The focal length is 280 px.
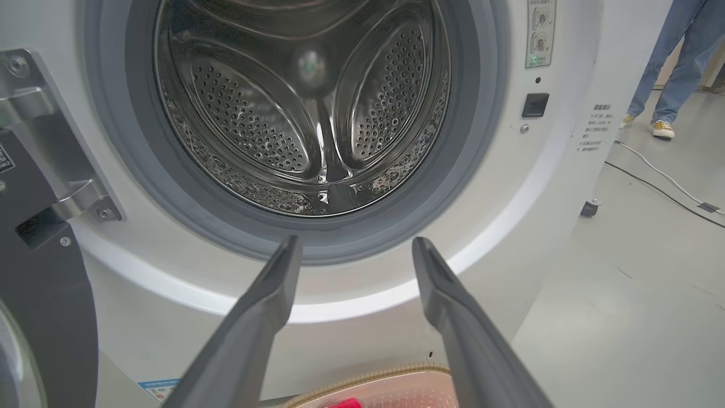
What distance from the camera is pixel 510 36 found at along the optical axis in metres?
0.212

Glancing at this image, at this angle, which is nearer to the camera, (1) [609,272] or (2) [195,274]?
(2) [195,274]

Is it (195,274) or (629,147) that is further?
(629,147)

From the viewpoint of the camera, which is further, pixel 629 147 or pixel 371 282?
pixel 629 147

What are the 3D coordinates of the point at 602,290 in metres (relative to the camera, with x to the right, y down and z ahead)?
(0.555, 0.215, 0.629)

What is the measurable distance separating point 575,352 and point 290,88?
0.745m

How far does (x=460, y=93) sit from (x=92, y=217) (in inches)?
13.71

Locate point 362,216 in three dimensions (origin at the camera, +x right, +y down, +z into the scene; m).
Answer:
(-0.001, 0.023, 0.335)

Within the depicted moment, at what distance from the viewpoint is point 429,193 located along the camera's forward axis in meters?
0.292

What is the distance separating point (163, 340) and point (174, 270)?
105 millimetres

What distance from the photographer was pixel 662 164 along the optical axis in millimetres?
1230

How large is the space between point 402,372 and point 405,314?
0.253ft

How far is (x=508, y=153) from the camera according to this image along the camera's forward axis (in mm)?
269

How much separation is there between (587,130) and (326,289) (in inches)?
12.36

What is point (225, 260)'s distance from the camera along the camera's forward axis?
0.293 meters

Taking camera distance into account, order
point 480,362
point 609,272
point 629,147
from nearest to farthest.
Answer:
point 480,362
point 609,272
point 629,147

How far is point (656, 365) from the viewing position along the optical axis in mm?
477

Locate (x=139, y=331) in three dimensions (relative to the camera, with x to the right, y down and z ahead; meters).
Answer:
(-0.255, 0.152, 0.307)

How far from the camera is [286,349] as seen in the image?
0.361 meters

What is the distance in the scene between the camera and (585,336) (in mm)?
534

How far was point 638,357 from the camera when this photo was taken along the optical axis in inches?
19.40

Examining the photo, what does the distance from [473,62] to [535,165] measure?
12.8 centimetres

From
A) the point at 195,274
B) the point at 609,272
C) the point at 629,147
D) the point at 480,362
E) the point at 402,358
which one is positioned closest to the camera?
the point at 480,362
